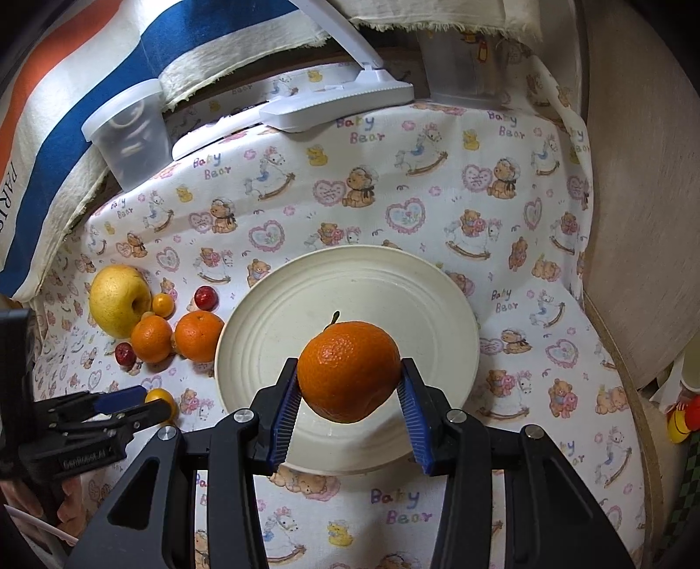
Could you tell me the width of the mandarin in centimetres? About 4.4 centimetres.
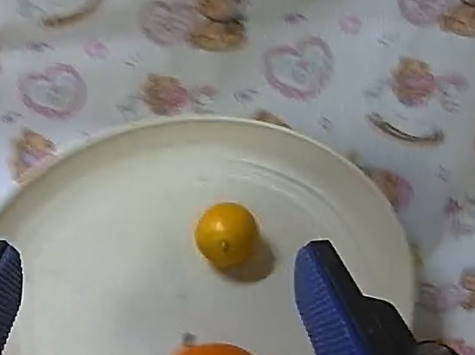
Could you tell me the width of the small yellow citrus in centimetres? About 2.9 centimetres.
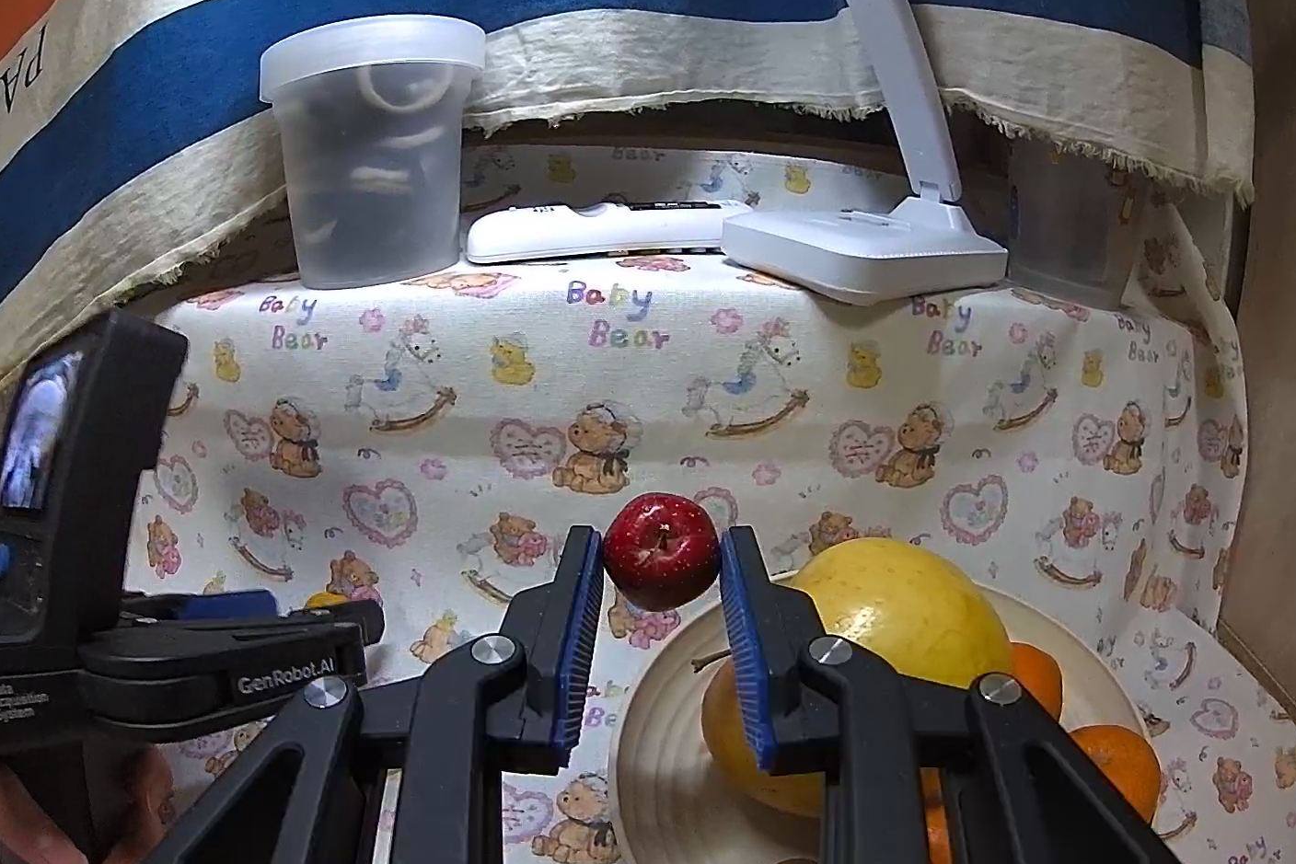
Could you tell me the width of the red apple in centimetres? About 2.5 centimetres.
